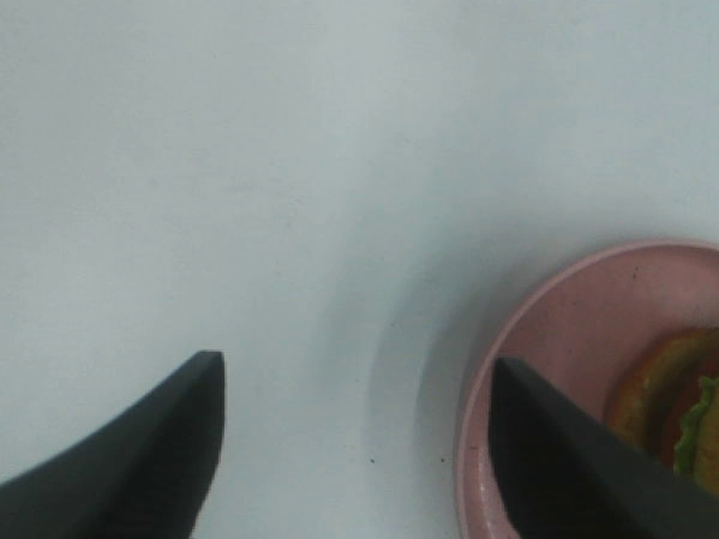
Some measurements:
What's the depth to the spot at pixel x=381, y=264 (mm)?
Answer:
Roughly 275 millimetres.
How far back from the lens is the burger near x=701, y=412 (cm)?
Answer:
Around 22 centimetres.
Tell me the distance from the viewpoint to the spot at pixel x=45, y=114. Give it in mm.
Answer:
That's 258 millimetres.
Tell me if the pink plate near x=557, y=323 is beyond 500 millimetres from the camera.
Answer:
No.
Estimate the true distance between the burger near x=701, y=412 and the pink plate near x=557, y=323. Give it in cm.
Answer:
My estimate is 6 centimetres.
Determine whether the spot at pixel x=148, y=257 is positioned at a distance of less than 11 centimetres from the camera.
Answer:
No.
